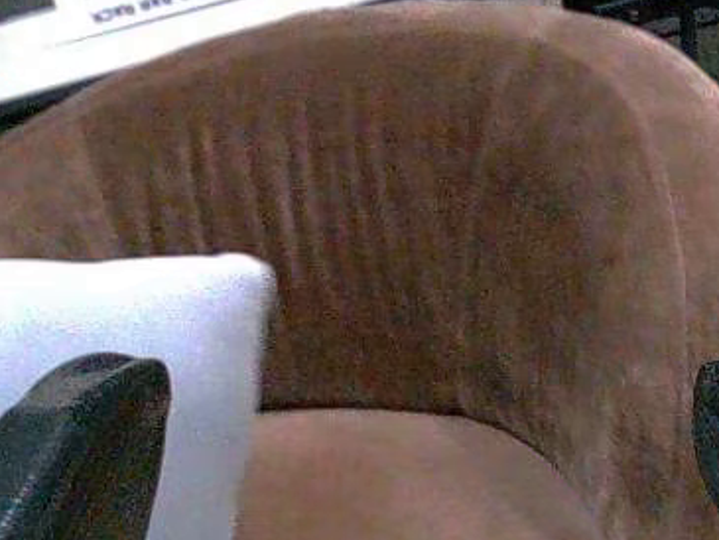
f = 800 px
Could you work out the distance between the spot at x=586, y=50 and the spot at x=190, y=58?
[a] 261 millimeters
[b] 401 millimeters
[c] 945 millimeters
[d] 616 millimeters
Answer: b
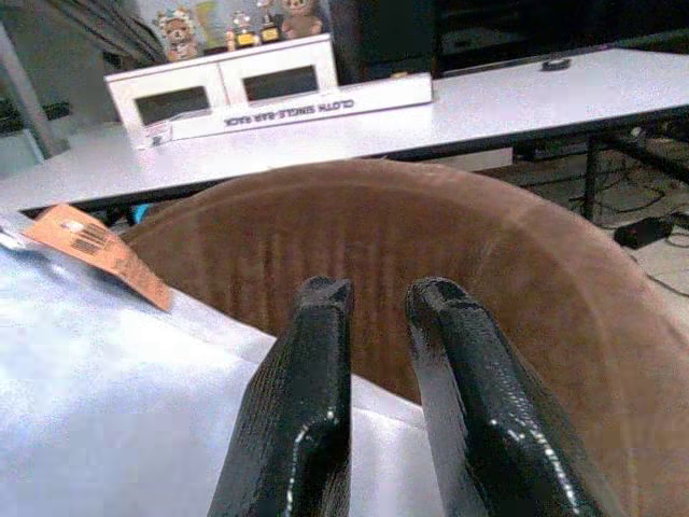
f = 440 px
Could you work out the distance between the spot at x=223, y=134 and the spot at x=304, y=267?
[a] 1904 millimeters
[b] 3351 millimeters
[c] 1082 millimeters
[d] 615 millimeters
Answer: d
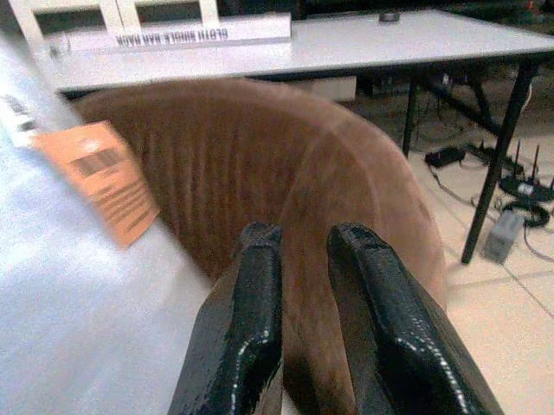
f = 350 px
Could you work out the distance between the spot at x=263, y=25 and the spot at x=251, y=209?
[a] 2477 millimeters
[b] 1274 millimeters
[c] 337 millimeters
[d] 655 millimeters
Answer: d
